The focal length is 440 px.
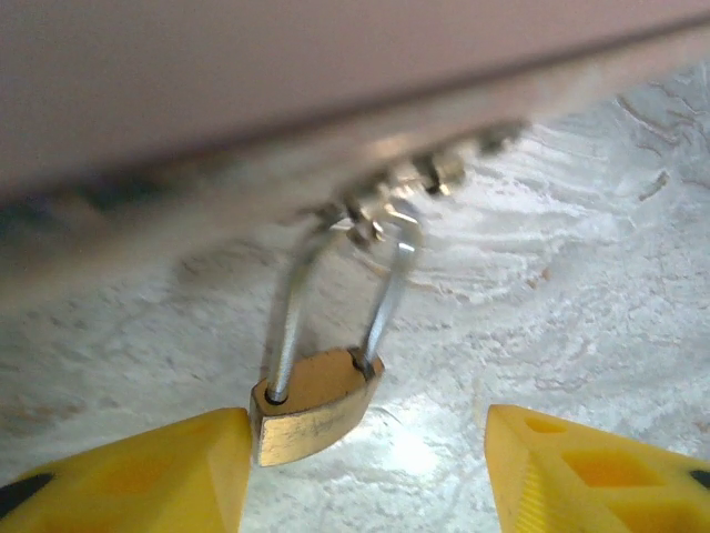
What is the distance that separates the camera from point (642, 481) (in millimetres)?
64

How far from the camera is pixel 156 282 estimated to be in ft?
0.328

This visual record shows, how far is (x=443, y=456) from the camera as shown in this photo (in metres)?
0.135

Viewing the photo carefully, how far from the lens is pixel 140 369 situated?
98mm

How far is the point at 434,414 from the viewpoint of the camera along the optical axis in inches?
5.28

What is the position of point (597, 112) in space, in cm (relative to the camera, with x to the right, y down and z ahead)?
(9.4, -6.1, 17.1)

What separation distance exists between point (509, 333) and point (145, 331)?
11.2 centimetres

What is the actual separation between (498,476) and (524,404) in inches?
2.86

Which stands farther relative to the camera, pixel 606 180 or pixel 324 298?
pixel 606 180

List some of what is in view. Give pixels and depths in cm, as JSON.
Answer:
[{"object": "padlock", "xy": [314, 405], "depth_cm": 9.7}]

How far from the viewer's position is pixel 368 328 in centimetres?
12.4

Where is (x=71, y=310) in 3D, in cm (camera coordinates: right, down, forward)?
(-6.2, 0.9, 9.3)

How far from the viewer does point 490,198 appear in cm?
14.6

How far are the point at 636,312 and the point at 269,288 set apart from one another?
15.6 cm

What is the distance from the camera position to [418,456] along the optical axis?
13.2 centimetres

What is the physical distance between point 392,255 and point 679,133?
0.536ft

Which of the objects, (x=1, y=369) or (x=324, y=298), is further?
(x=324, y=298)

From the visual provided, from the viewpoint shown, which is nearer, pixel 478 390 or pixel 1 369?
pixel 1 369
